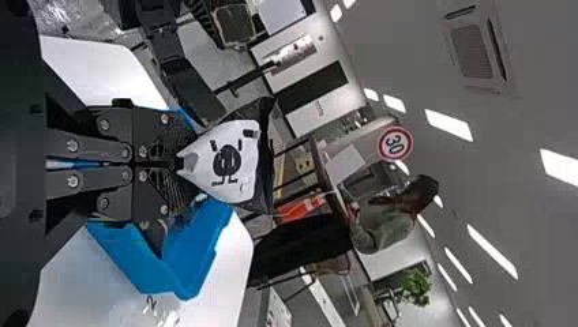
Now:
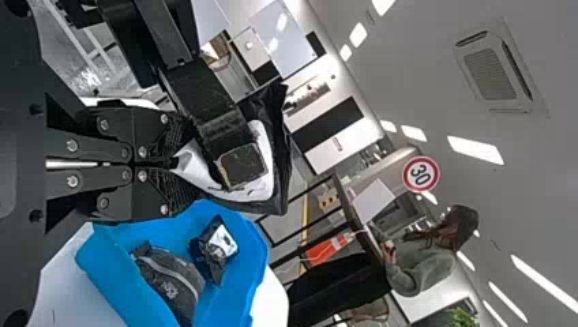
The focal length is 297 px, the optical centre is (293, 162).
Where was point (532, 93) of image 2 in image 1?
[507, 74]
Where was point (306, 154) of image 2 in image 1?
[287, 116]
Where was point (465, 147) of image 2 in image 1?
[440, 122]
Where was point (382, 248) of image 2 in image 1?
[348, 209]
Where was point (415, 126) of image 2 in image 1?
[396, 96]
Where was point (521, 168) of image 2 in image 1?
[487, 145]
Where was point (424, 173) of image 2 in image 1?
[398, 143]
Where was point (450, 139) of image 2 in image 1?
[427, 113]
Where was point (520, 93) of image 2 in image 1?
[496, 72]
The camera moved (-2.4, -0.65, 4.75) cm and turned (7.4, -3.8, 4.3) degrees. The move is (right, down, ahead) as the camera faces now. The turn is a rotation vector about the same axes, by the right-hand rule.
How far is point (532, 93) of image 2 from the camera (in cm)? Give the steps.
Same point in image 1: (507, 74)
Lens distortion: small
With the camera's turn undone = (507, 74) rotated by (-7.4, 3.8, -4.3) degrees = (524, 94)
Shift in x = 524 - 532 = -8 px, too small to triangulate
Estimated depth ≈ 245.5 cm
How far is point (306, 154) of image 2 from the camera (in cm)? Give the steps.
Same point in image 1: (287, 116)
Lens distortion: small
With the camera's turn undone = (287, 116) rotated by (-7.4, 3.8, -4.3) degrees = (305, 155)
Shift in x = 305 - 306 = -1 px, too small to triangulate
Estimated depth ≈ 713.8 cm
